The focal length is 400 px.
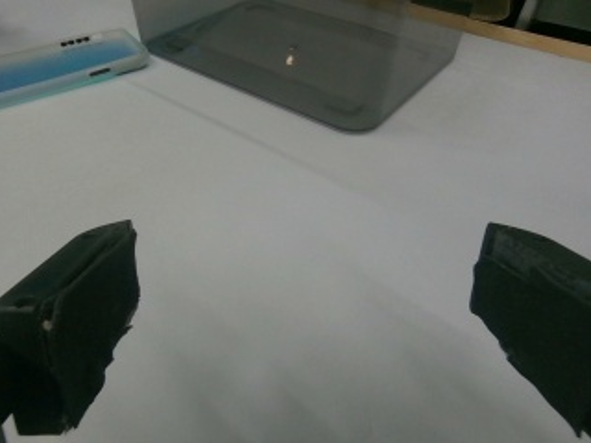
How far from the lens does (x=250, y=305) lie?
0.169 m

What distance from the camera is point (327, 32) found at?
0.725ft

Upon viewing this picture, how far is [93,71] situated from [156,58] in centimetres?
5.3

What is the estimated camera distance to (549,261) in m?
0.075

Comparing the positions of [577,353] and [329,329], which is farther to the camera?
[329,329]

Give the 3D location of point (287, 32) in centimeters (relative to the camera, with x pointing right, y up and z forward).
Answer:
(-0.5, 11.2, 23.6)

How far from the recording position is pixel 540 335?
0.076 meters

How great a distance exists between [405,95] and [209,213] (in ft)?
0.527

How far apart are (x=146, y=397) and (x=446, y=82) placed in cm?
29.2

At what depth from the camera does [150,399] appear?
0.141m

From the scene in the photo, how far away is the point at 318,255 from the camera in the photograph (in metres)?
0.190

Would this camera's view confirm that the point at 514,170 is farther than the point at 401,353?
Yes

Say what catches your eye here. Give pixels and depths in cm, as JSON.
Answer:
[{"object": "case", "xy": [43, 69], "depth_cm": 30.3}, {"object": "bin", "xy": [292, 58], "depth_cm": 24.4}]

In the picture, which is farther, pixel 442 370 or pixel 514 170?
pixel 514 170

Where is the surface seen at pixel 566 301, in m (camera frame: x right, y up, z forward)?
(0.045, -0.013, 0.071)

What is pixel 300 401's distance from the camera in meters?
0.144

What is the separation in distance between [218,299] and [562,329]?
0.127m

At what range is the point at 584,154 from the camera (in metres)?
0.254
